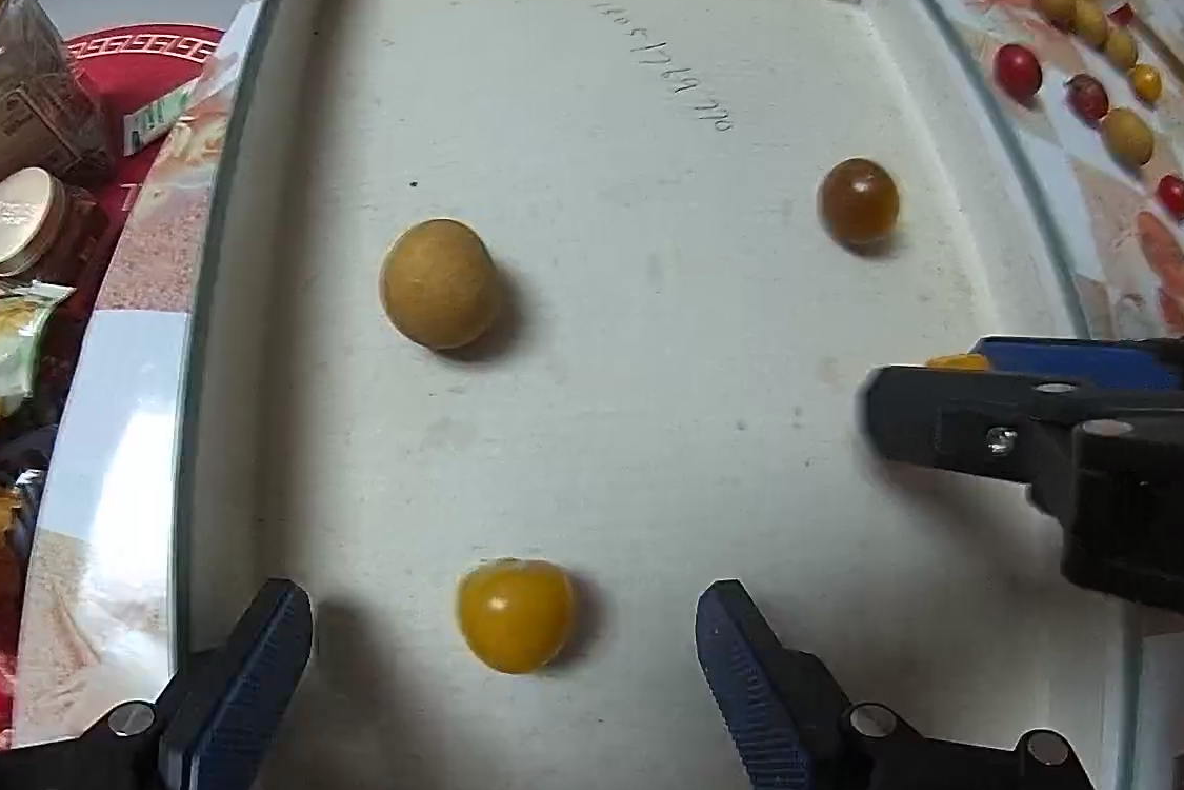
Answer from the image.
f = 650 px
Question: Please report the distance between the lens and the dark amber tomato at pixel x=857, y=201. (Unit: inches) Number only.
Answer: 5.4

Question: Give me the depth of the yellow tomato at pixel x=514, y=614. (Unit: inches) Number only.
Answer: 4.3

Question: the tan round fruit or the white tray nearer to camera
Answer: tan round fruit

Question: How wide should I open the fingers to get around the yellow tomato at pixel x=514, y=614 in inches? Number only.
Answer: 0.9

